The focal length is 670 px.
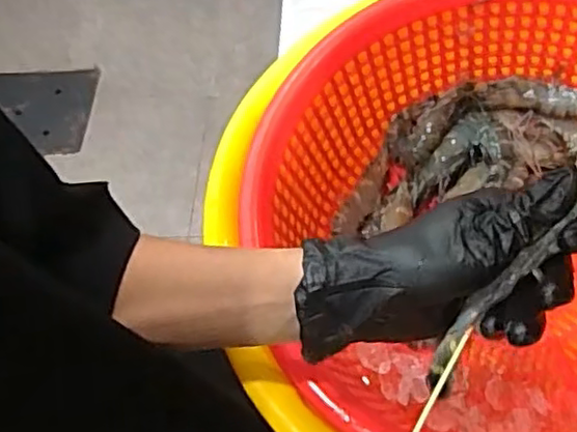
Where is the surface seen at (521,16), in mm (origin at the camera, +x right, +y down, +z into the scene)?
(189, -163, 519)

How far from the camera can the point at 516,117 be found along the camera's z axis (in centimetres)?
55.9

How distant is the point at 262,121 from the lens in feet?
1.630

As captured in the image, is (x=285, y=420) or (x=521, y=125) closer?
(x=285, y=420)

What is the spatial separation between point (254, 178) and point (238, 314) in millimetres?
161

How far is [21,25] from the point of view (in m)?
1.919

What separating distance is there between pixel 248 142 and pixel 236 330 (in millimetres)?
178

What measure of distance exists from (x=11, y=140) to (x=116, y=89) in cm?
163.4

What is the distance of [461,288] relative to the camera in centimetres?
32.3

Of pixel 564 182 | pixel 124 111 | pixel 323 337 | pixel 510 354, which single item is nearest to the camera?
pixel 564 182

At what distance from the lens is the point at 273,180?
1.622 ft

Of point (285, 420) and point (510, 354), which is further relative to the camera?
point (510, 354)

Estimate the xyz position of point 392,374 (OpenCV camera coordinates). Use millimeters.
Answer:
(79, 119, 497)

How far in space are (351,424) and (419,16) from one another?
0.314 meters

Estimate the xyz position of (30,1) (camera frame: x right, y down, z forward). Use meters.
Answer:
(-0.696, -0.596, 1.989)

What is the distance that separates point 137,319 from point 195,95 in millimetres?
1631

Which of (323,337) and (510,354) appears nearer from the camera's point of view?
(323,337)

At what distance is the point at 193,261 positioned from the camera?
1.186ft

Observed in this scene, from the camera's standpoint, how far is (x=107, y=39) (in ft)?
6.191

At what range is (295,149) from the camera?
1.671 ft

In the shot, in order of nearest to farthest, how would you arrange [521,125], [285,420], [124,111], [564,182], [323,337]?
[564,182] < [323,337] < [285,420] < [521,125] < [124,111]

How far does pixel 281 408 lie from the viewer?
1.302 ft

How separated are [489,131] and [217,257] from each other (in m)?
0.301
